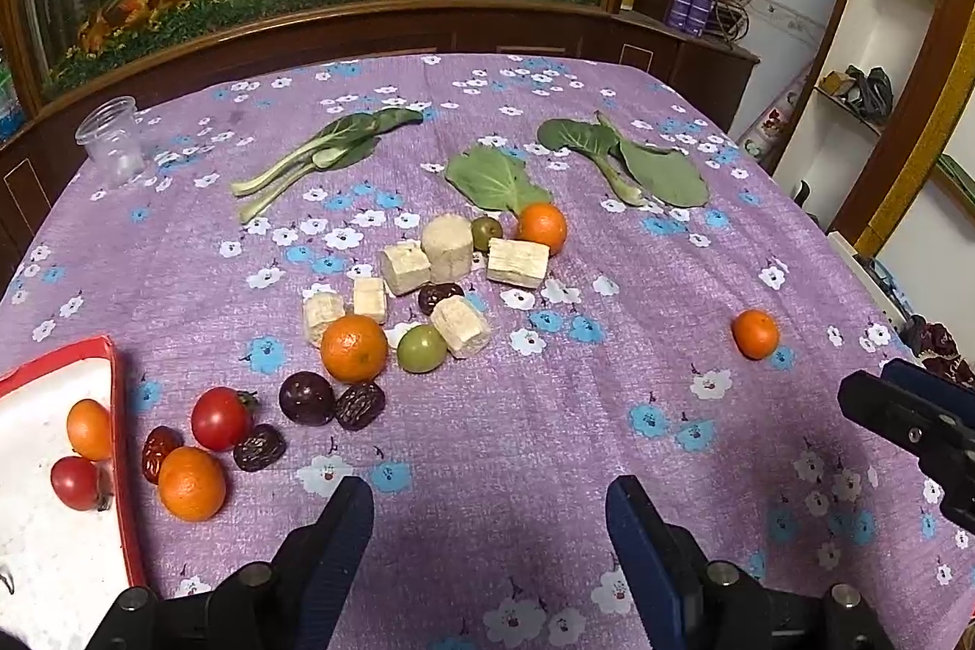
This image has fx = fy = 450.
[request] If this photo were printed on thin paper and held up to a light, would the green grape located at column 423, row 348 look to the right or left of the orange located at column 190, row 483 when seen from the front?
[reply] right
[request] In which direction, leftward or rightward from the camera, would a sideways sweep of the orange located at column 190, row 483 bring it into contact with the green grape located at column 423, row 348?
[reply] rightward
